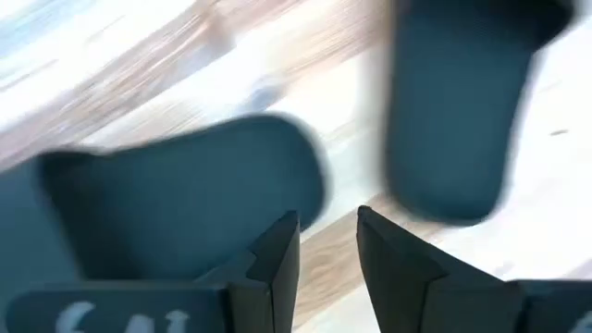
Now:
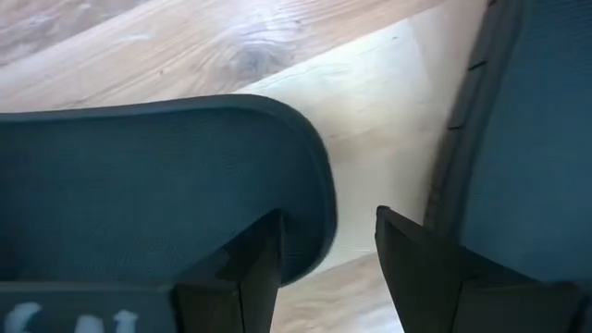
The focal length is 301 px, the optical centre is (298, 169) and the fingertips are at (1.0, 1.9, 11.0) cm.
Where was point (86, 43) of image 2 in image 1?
[158, 102]
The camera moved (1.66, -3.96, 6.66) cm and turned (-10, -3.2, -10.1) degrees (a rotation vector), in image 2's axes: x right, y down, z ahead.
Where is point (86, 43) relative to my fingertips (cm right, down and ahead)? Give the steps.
Match in image 1: (158, 102)
Lens distortion: small
With the camera's turn undone = (158, 102) rotated by (10, 3.2, 10.1) degrees = (189, 23)
Disparity in x = 189 - 86 = 103 px
Pixels from centre = 189 - 298 = -109 px
Depth = (focal length × move right - pixels from centre × move ahead) / disparity = (301 × 1.66 - (-109) × 6.66) / 103 = (499.66 - (-725.94)) / 103 = 1225.6 / 103 = 11.9 cm
Right of the camera ≈ -8.5 cm
Down from the camera ≈ -5.1 cm
Offset = (right, down, depth) - fingertips = (-8.5, -5.1, 11.9) - (1.0, 1.9, 11.0) = (-9.5, -7.0, 0.9) cm
Between the fingers? no
